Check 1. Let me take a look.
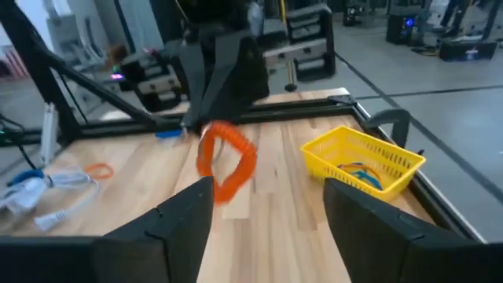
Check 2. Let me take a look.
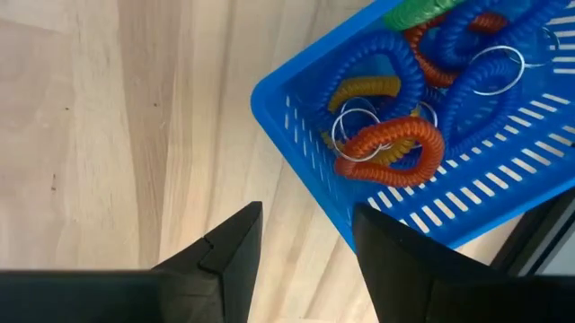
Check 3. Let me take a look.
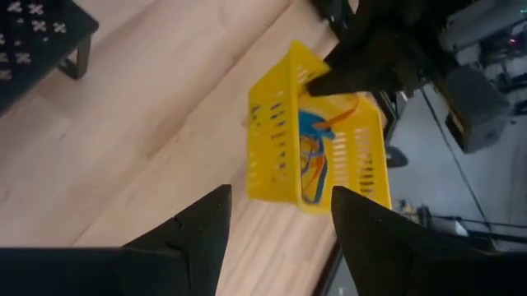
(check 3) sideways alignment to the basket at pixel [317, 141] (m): right: 0.041
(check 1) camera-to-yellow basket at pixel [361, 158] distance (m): 0.453
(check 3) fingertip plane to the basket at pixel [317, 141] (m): 0.137
